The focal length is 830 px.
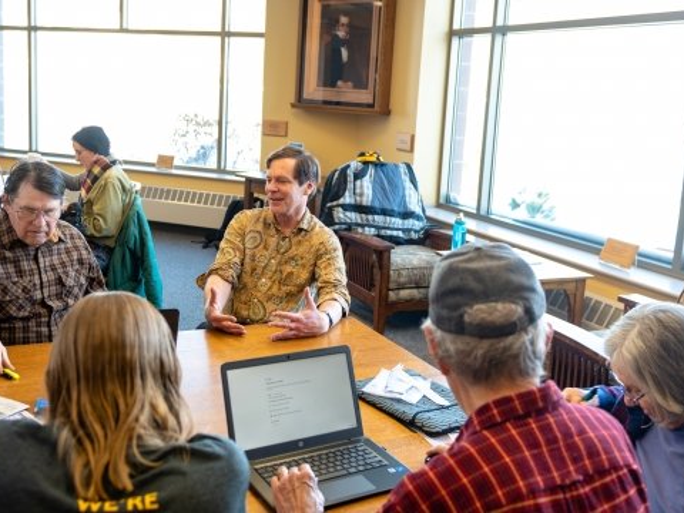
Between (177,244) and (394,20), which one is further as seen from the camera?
(177,244)

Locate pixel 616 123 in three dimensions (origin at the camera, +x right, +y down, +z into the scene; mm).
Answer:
(1528, -744, 4683)

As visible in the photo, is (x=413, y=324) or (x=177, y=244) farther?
(x=177, y=244)

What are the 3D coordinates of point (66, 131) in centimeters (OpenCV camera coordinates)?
(-271, -123, 801)

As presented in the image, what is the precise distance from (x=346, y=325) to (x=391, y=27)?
3896 millimetres

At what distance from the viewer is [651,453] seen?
6.09ft

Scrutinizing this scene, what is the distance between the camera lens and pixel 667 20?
4.29 metres

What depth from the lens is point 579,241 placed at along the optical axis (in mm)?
4868

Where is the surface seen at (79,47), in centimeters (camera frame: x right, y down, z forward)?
(-252, -200, 780)

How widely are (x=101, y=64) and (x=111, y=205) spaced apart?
14.8 feet

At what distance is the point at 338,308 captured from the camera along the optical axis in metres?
2.59

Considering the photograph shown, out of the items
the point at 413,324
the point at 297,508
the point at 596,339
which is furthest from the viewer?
the point at 413,324

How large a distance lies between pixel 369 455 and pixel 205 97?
6.36 m

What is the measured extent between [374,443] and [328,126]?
5207 millimetres

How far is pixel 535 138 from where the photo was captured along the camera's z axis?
17.4 ft

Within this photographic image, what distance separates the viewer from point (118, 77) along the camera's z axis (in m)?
7.77

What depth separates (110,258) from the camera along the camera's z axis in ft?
12.3

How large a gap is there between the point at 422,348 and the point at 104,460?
3.62 meters

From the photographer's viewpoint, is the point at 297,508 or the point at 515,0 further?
the point at 515,0

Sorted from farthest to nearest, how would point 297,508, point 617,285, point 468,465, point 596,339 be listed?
point 617,285 > point 596,339 > point 297,508 > point 468,465

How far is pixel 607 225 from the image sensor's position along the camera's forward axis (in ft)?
15.6

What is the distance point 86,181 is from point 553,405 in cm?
338

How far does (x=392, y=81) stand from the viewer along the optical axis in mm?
6093
